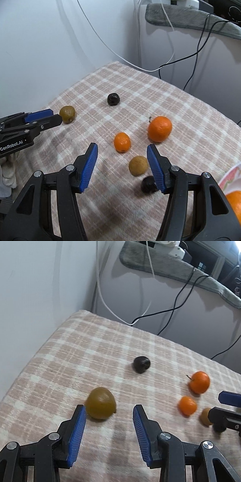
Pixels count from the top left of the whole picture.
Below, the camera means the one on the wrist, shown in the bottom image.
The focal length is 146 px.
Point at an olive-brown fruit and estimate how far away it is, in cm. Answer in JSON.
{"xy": [100, 402], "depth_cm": 13.8}
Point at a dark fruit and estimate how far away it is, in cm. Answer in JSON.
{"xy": [141, 364], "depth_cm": 20.4}
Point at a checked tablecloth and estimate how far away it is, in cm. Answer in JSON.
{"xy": [55, 365], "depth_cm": 18.4}
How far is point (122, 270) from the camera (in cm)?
34.8
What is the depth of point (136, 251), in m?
0.292
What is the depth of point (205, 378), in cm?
19.6
